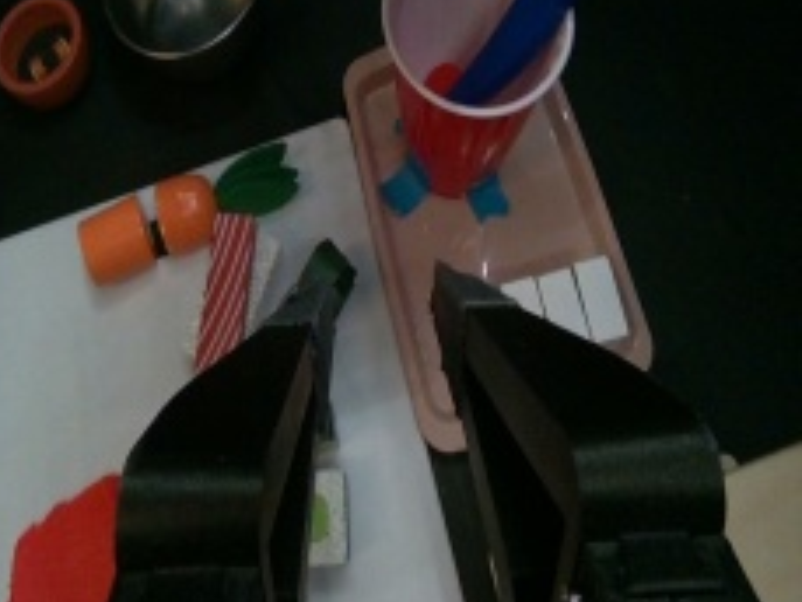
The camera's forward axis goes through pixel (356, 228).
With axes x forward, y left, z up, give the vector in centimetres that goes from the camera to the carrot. 33.8, 10.4, 0.3
